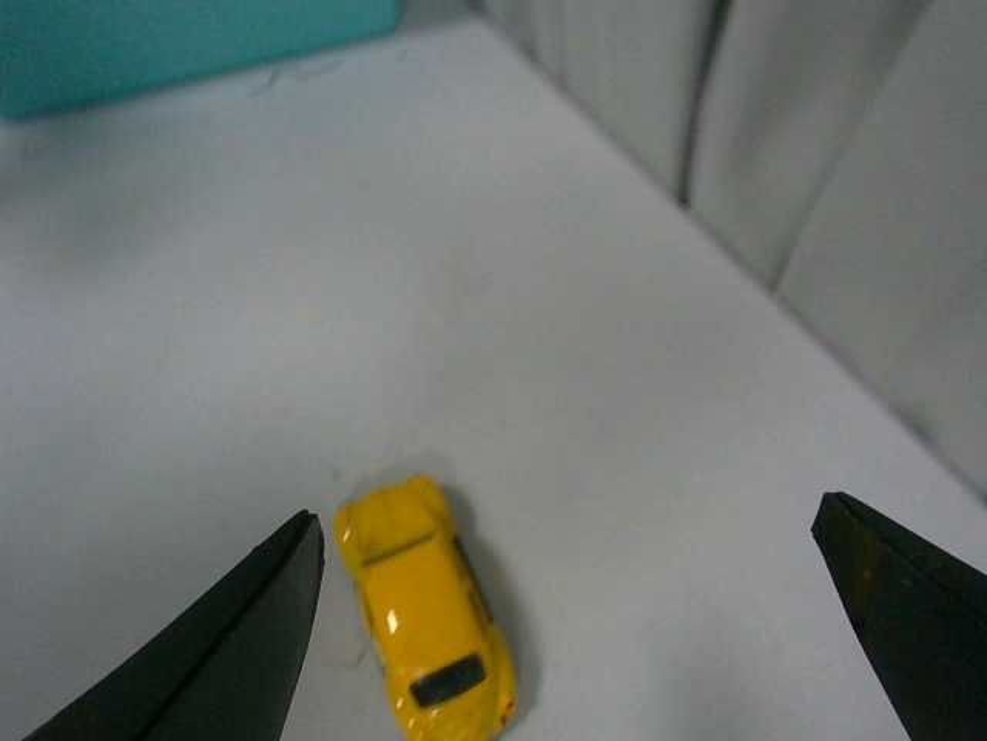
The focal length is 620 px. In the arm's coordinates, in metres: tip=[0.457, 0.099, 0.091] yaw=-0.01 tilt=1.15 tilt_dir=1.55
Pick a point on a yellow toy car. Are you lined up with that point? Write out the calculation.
Yellow toy car: pixel (440, 647)
Going straight down, the gripper lands at: (505, 679)
Offset right in the image ≈ -0.022 m
Offset up in the image ≈ 0.007 m
Image right, in the arm's axes = (cos(yaw), sin(yaw)) = (cos(-0.01), sin(-0.01)) = (1.000, -0.010)
Image up, in the arm's axes = (-sin(yaw), cos(yaw)) = (0.010, 1.000)
Move = offset right × image right + offset up × image up = -0.022 × (1.000, -0.010) + 0.007 × (0.010, 1.000) = (-0.022, 0.007) m
Goal = tip + move = (0.457, 0.099) + (-0.022, 0.007) = (0.435, 0.106) m
Distance to move = √((-0.022)² + 0.007²) = 0.023 m
Lined up (within 0.02 m)? 0.023 ≥ 0.02, so no
